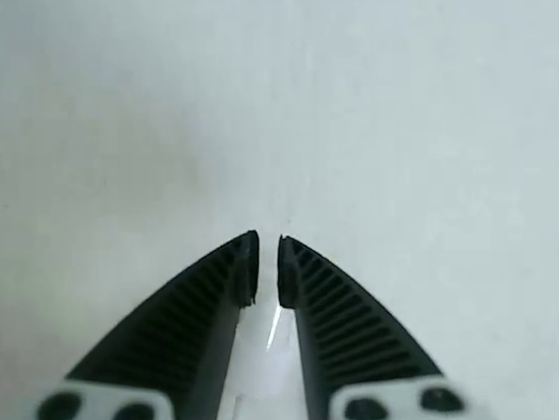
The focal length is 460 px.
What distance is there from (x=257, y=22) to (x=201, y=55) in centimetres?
2.1

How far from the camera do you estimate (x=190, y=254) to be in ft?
0.55

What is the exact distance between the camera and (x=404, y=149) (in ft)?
0.52

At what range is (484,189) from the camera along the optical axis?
0.16m

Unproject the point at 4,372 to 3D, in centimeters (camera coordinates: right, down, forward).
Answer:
(-10.2, 6.0, 17.4)

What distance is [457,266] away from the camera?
0.541 feet

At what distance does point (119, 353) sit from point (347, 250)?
0.305 ft

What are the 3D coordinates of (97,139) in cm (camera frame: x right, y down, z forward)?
(-6.2, -2.4, 15.9)

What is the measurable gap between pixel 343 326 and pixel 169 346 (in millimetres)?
37

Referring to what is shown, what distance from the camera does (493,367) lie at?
0.17m

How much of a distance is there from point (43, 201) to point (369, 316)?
0.402ft

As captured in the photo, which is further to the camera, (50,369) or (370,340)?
(50,369)

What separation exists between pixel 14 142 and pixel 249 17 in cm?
9.0

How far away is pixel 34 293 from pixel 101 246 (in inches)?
1.20

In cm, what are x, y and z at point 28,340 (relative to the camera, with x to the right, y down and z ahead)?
(-9.2, 4.8, 17.2)

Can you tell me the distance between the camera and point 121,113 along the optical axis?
0.511 ft

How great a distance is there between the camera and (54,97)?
0.15m

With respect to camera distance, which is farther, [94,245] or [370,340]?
[94,245]

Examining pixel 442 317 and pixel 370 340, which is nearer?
pixel 370 340

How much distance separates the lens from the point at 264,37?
151mm

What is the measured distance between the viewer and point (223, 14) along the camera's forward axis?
0.489ft
